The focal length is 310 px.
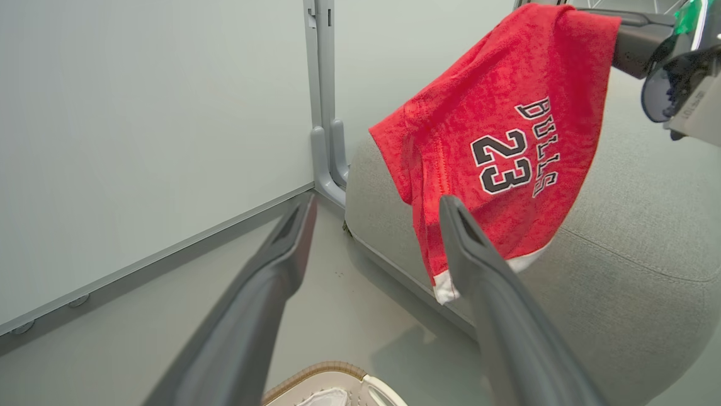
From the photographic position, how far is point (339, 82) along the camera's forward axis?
766 mm

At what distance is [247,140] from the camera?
0.660 meters

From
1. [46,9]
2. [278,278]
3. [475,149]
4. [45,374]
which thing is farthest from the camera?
[45,374]

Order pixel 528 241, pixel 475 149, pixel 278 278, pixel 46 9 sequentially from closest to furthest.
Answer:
pixel 278 278 < pixel 475 149 < pixel 528 241 < pixel 46 9

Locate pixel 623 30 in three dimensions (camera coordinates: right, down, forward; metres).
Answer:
(0.151, -0.099, 0.161)

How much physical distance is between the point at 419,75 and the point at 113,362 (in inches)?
40.63

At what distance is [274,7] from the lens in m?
0.570

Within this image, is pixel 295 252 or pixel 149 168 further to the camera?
pixel 149 168

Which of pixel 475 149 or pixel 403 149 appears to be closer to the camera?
pixel 475 149

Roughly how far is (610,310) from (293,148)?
2.190ft

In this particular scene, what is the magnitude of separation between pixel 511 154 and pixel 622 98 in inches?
28.10

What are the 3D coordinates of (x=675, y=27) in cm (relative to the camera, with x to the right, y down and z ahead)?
(17.4, -9.7, 15.0)

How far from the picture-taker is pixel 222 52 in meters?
0.545

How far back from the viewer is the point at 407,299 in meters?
0.655

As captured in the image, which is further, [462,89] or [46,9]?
[46,9]

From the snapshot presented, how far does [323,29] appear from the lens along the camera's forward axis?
668 millimetres

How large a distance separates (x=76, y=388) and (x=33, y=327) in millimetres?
186

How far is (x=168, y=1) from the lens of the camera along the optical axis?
1.487 feet

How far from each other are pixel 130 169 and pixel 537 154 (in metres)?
0.614

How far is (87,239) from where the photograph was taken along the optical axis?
0.531 meters

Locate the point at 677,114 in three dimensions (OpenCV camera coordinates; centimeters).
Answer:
(18.4, -5.1, 16.2)

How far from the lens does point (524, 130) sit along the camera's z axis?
0.191 metres

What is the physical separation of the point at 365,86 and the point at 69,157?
0.648 meters
